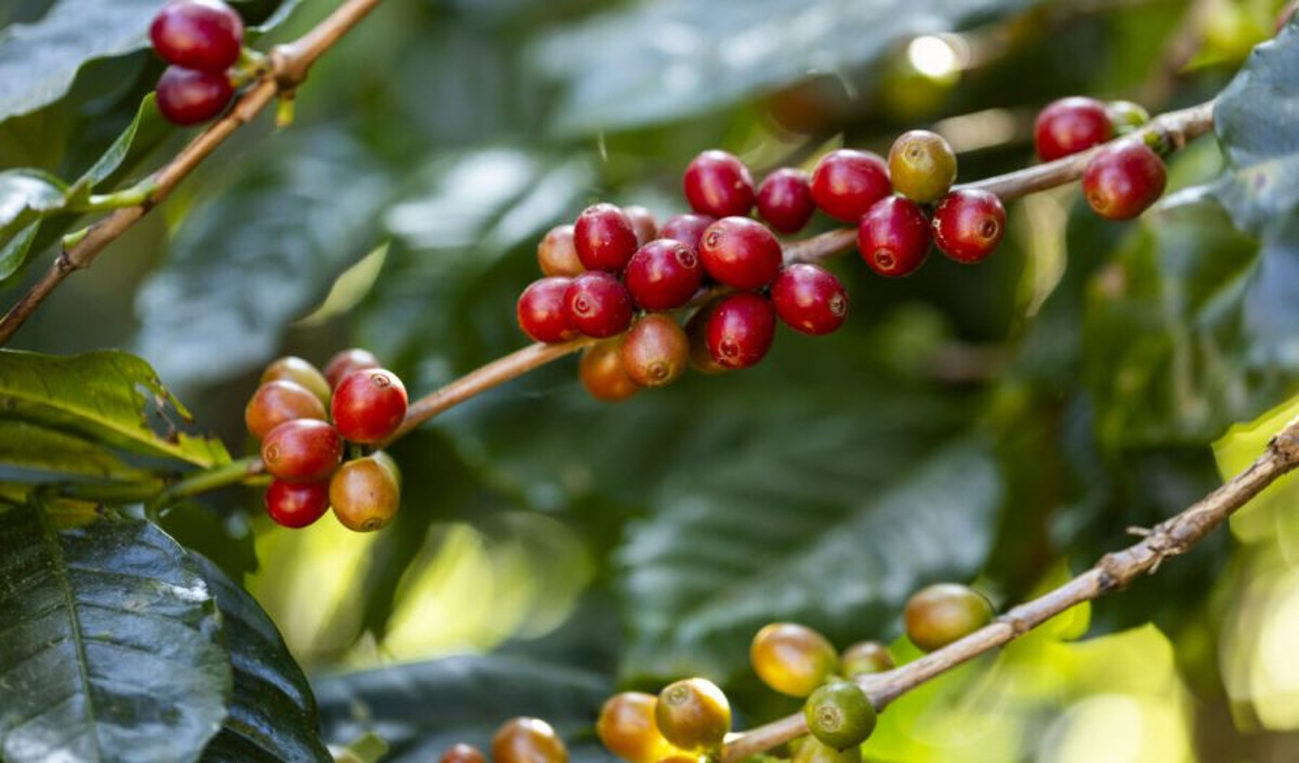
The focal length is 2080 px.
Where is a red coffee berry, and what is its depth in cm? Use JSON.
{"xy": [1123, 179], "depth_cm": 34.7}
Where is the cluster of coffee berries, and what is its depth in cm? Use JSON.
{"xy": [324, 437], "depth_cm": 35.0}
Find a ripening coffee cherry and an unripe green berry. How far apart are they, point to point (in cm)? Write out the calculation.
Ripening coffee cherry: pixel (793, 658), depth ≈ 37.1 cm
Unripe green berry: pixel (944, 615), depth ≈ 36.6 cm
Gap across the image ≈ 2.8 cm
Depth gap = 37.1 − 36.6 = 0.5 cm
Distance = √(gap across the image² + depth gap²) = √(2.8² + 0.5²) = 2.8 cm
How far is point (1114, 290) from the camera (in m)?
0.433
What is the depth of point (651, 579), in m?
0.473
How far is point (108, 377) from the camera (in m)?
0.366
